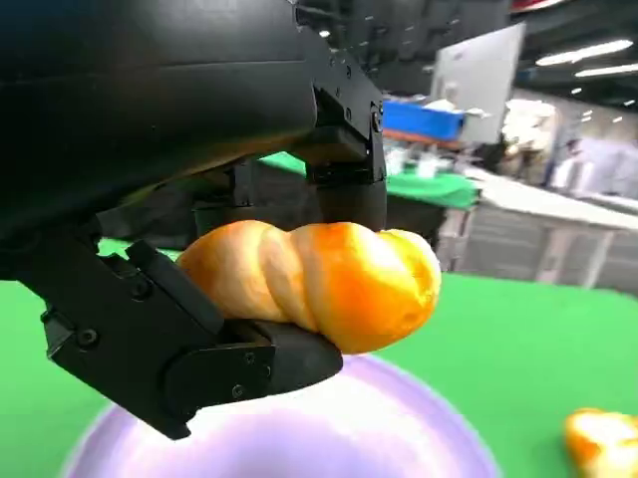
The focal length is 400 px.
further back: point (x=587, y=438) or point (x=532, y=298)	point (x=532, y=298)
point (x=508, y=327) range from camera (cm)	41
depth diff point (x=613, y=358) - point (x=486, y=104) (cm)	-92
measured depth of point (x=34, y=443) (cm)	20
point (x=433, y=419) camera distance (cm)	23
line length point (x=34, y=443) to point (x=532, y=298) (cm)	52
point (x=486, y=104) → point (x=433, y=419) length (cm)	129
